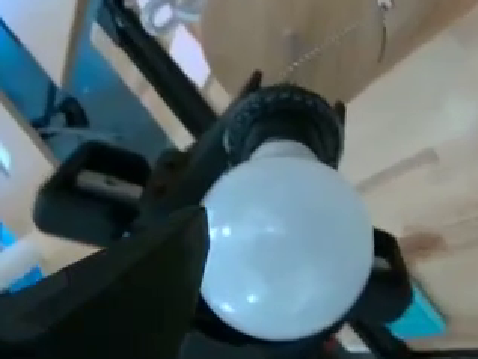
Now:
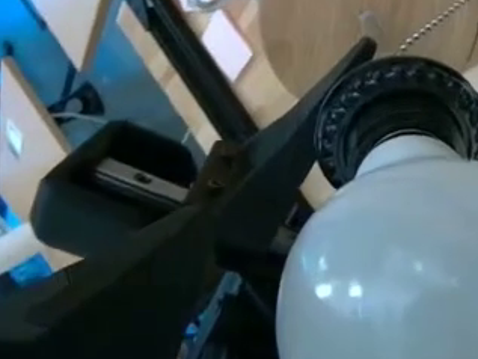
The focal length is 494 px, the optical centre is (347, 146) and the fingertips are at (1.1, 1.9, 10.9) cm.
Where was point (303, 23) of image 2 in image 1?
[239, 41]
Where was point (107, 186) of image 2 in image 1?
[88, 190]
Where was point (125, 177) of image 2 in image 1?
[100, 182]
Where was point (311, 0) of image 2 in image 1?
[244, 24]
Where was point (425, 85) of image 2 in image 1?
[294, 104]
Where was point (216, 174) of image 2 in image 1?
[162, 177]
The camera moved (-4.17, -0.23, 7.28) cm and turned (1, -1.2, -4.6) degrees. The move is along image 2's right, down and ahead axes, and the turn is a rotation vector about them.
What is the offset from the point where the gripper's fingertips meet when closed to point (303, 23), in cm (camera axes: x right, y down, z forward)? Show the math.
Match in image 1: (239, 41)
Lens distortion: small
Corrected for the turn = (239, 41) rotated by (-1, 1.2, 4.6) degrees = (258, 43)
Parallax in x = 258 - 303 = -45 px
Pixels from centre = 258 - 347 = -89 px
Depth = (focal length · move right - pixels from centre · move ahead) / parallax = (494 · (-4.17) - (-89) · 7.28) / (-45) = (-2059.98 - (-647.92)) / (-45) = -1412.06 / (-45) = 31.4 cm
Right of the camera = (x - centre x) · depth / focal length = (303 - 347) · 31.4 / 494 = -2.8 cm
Down from the camera = (y - centre y) · depth / focal length = (23 - 146) · 31.4 / 494 = -7.8 cm
From the fingertips = (right, down, depth) - fingertips = (-2.8, -7.8, 31.4) - (1.1, 1.9, 10.9) = (-3.9, -9.7, 20.5) cm
Between the fingers? no
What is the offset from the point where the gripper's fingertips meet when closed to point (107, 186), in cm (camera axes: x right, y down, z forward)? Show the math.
Match in image 1: (88, 190)
Lens distortion: small
Corrected for the turn = (88, 190) rotated by (-1, 1.2, 4.6) degrees = (98, 178)
Parallax in x = 98 - 107 = -9 px, too small to triangulate
Estimated depth ≈ 16.0 cm
Right of the camera = (x - centre x) · depth / focal length = (107 - 347) · 16.0 / 494 = -7.8 cm
Down from the camera = (y - centre y) · depth / focal length = (186 - 146) · 16.0 / 494 = 1.3 cm
From the fingertips = (right, down, depth) - fingertips = (-7.8, 1.3, 16.0) - (1.1, 1.9, 10.9) = (-8.9, -0.6, 5.1) cm
Between the fingers? no
